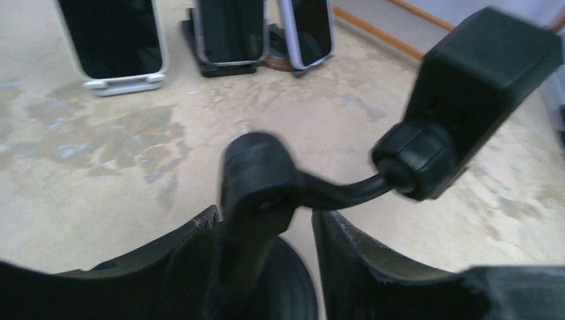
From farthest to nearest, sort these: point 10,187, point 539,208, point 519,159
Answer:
point 519,159 > point 539,208 > point 10,187

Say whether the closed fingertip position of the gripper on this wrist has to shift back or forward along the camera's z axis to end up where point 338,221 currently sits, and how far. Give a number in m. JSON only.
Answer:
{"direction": "back", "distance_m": 0.030}

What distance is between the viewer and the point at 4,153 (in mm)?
216

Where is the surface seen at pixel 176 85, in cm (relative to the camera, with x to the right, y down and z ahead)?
(-11.7, -8.3, 30.3)

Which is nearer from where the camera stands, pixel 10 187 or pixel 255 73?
pixel 10 187

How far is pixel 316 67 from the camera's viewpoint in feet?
1.249

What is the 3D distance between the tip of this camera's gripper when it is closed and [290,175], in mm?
46

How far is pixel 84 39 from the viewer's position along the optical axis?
234mm

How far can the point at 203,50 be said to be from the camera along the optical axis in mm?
293

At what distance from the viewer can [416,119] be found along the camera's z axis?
13.1 centimetres

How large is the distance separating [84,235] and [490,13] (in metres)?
0.257

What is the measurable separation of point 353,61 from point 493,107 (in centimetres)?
32.9

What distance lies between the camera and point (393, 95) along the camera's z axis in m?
0.376

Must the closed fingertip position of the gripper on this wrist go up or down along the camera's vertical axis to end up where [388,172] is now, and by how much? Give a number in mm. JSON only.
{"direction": "up", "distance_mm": 21}

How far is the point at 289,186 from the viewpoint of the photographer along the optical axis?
0.106 m

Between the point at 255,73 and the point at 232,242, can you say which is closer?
the point at 232,242

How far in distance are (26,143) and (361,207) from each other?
27.8 cm

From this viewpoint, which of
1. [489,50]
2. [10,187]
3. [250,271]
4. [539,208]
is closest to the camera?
[489,50]

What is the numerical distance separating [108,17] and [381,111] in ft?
0.958

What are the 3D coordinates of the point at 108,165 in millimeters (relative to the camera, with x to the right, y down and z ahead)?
(-143, 2, 227)

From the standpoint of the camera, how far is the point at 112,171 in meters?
0.225

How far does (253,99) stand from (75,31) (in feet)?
0.535

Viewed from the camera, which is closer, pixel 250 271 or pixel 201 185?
pixel 250 271

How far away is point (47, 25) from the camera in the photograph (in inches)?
12.70

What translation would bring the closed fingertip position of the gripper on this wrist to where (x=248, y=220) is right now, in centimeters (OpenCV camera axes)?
(-0.7, -0.3, -3.6)

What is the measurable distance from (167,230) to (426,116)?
0.181 m

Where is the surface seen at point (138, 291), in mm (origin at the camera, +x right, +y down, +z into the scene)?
(-34, 29, 65)
